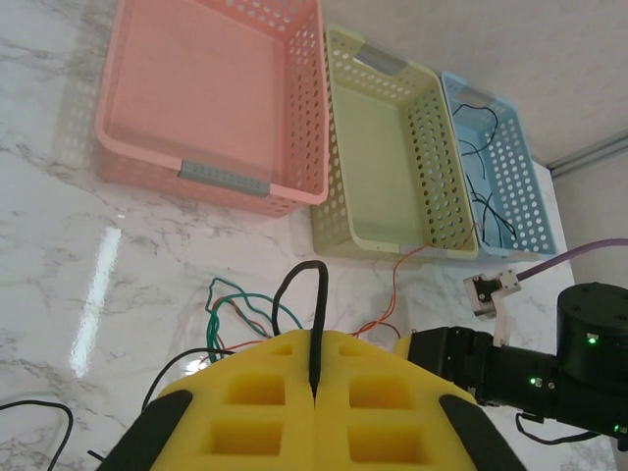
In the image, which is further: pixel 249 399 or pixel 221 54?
pixel 221 54

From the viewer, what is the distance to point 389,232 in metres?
0.53

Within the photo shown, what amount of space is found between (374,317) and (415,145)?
0.28 m

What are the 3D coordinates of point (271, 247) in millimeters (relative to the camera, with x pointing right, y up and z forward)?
(-45, -14, 426)

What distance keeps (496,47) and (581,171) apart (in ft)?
1.49

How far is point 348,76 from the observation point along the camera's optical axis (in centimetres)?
55.0

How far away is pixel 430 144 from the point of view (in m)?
0.57

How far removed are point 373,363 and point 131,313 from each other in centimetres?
30.9

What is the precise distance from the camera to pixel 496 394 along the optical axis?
332 mm

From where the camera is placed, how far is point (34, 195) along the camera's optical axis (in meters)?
0.32

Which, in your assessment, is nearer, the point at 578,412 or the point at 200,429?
the point at 200,429

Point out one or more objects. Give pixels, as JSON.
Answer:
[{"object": "black cable", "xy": [319, 314]}]

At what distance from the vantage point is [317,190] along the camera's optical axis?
391mm

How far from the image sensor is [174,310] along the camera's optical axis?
350 millimetres

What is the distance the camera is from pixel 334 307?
17.59 inches

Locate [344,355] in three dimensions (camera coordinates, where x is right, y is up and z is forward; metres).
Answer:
(0.007, -0.025, 0.080)

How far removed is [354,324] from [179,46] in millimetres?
381

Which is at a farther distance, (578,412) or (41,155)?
(41,155)
